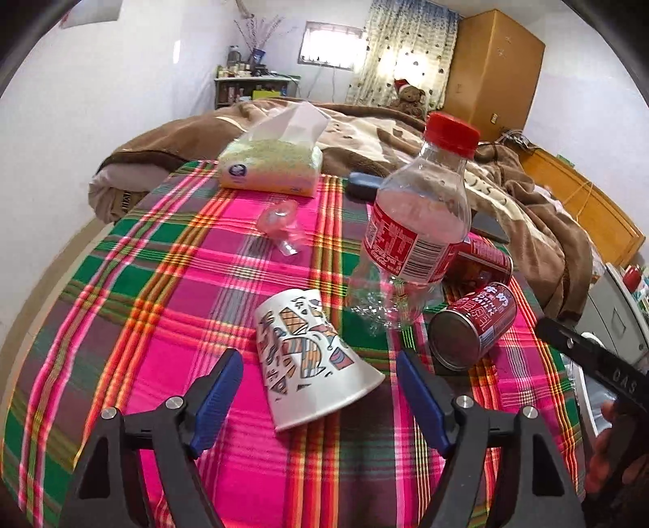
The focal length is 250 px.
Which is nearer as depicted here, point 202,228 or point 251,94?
point 202,228

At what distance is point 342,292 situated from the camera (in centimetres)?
21.4

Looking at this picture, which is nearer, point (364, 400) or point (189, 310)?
point (364, 400)

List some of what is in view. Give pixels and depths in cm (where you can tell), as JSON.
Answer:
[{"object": "plaid tablecloth", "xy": [162, 284], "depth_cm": 18.3}, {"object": "crumpled clear wrapper", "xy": [282, 228]}, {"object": "tissue pack", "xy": [270, 171], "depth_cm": 28.9}, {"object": "patterned paper cup", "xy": [308, 358], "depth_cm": 12.8}, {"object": "empty red-capped plastic bottle", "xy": [418, 228], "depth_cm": 11.6}]

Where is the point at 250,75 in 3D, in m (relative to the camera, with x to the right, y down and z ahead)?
(-0.648, -1.908, 1.605)

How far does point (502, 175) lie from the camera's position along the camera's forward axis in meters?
1.00

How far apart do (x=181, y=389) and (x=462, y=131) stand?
8.51 inches

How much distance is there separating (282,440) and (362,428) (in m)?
0.05

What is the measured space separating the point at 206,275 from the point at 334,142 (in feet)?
2.23

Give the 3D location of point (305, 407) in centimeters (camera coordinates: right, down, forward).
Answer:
(-0.8, 6.1, 11.4)

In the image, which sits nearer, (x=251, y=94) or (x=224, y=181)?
(x=224, y=181)

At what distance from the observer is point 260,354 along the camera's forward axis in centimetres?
14.7

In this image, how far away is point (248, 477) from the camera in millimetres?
104

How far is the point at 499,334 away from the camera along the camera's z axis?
0.502 ft

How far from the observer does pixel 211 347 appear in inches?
6.18

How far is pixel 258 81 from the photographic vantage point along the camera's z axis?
1.68 meters

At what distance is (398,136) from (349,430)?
1371 mm

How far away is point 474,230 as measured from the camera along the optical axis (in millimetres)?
349
